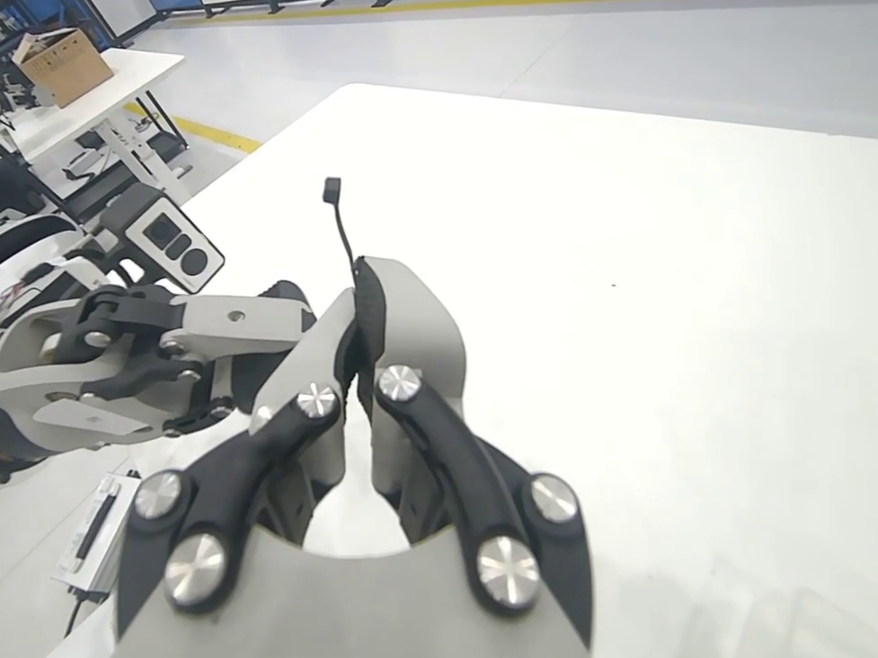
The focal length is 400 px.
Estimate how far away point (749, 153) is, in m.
0.34
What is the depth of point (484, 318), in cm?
33.1
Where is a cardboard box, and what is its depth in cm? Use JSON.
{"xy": [62, 59], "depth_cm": 132.5}
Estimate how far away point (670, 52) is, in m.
1.53
